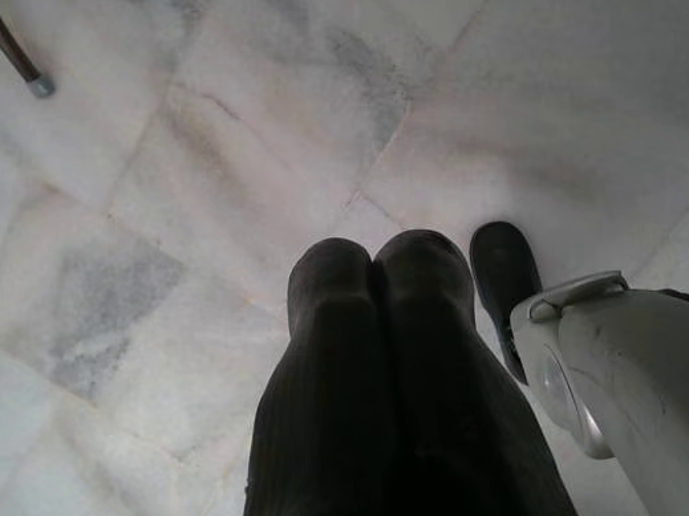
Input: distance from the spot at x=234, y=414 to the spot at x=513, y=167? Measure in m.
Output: About 0.436 m apart.
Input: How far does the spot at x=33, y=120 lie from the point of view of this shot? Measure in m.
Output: 0.651 m, roughly.
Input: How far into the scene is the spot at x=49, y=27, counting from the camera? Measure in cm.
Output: It's about 63.0 cm away.
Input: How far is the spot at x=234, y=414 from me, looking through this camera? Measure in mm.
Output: Approximately 667 mm.
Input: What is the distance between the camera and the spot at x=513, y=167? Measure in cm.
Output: The spot at x=513, y=167 sits about 58.1 cm away.
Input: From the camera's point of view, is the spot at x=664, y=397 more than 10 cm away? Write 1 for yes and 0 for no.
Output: 1
